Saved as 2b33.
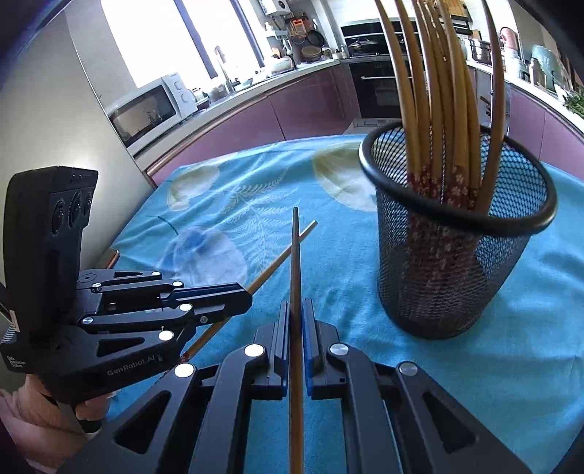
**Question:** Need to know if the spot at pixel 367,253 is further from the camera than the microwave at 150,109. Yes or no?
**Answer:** No.

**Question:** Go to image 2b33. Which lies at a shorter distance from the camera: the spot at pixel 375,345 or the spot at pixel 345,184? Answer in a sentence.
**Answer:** In the depth comparison of the spot at pixel 375,345 and the spot at pixel 345,184, the closer one is the spot at pixel 375,345.

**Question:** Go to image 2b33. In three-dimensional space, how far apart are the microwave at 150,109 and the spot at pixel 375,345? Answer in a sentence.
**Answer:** The Euclidean distance from the microwave at 150,109 to the spot at pixel 375,345 measures 39.6 in.

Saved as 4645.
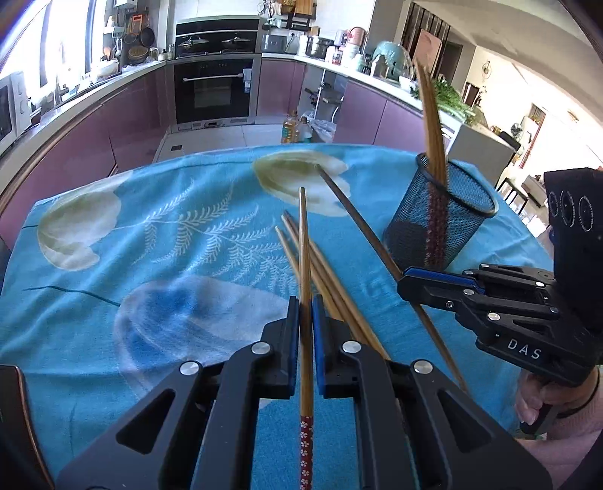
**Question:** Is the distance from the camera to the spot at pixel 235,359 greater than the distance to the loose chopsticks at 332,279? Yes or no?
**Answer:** No.

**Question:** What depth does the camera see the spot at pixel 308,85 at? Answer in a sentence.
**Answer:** From the look of it, the spot at pixel 308,85 is 69.5 in from the camera.

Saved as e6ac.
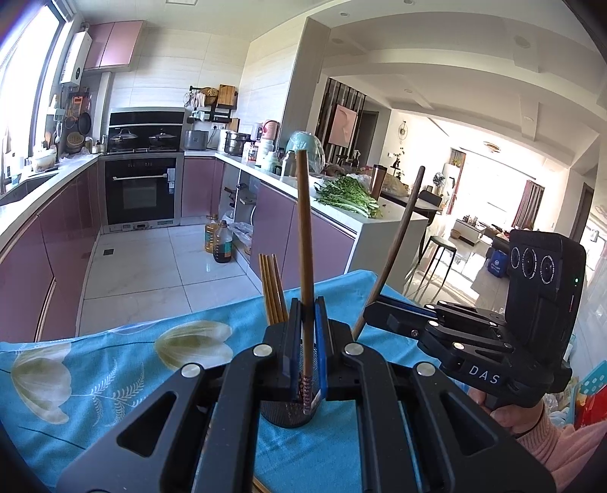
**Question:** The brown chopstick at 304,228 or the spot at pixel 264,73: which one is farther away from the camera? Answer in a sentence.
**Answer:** Between the brown chopstick at 304,228 and the spot at pixel 264,73, the one lying at greater depth is the spot at pixel 264,73.

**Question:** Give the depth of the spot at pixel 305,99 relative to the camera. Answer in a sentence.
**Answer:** The spot at pixel 305,99 sits 70.6 in from the camera.

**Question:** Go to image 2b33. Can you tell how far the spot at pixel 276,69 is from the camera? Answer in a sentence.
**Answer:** The spot at pixel 276,69 sits 58.0 in from the camera.

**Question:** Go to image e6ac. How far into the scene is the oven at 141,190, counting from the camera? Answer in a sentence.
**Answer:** The distance between the lens and the oven at 141,190 is 74.8 in.

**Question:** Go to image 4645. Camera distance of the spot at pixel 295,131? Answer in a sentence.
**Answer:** In camera coordinates, the spot at pixel 295,131 has a depth of 69.6 in.

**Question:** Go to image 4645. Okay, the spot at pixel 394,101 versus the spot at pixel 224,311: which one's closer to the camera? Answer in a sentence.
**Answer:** Between the spot at pixel 394,101 and the spot at pixel 224,311, the one closer to the camera is the spot at pixel 224,311.

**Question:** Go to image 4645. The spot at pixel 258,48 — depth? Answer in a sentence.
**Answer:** From where the picture was taken, the spot at pixel 258,48 is about 69.4 in away.

